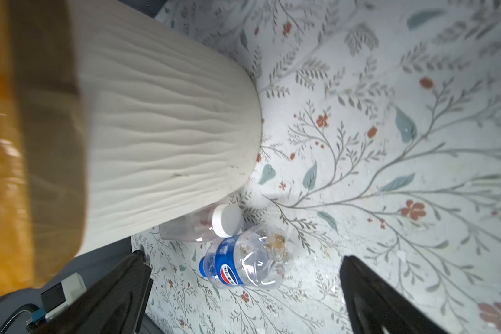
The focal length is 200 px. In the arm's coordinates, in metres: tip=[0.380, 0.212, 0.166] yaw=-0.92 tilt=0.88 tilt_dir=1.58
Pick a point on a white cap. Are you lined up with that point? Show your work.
White cap: pixel (227, 216)
Spot straight below the gripper: (345, 205)
Offset right in the image ≈ -0.131 m
Offset up in the image ≈ -0.027 m
Image right, in the arm's axes = (cos(yaw), sin(yaw)) = (cos(-0.92), sin(-0.92)) = (0.606, -0.796)
Image up, in the arm's axes = (-sin(yaw), cos(yaw)) = (0.796, 0.606)
Move = offset right × image right + offset up × image up = -0.131 × (0.606, -0.796) + (-0.027) × (0.796, 0.606) = (-0.101, 0.088) m
Target = tip + move = (0.380, 0.212) + (-0.101, 0.088) = (0.279, 0.300) m
Distance to move = √((-0.101)² + 0.088²) = 0.134 m
Lined up (within 0.02 m)? 0.134 ≥ 0.02, so no
